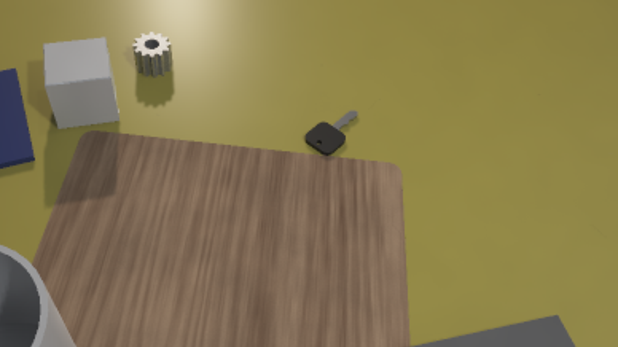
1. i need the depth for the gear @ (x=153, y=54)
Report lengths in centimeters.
approx. 44.1 cm
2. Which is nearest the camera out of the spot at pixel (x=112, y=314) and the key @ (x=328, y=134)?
the spot at pixel (x=112, y=314)
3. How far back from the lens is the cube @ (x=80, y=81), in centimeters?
approx. 38.8 cm
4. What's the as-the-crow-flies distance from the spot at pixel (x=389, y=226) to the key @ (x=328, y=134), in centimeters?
approx. 8.4 cm
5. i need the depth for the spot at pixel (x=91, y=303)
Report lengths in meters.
approx. 0.336 m
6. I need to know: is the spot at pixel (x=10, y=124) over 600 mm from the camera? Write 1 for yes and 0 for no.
0
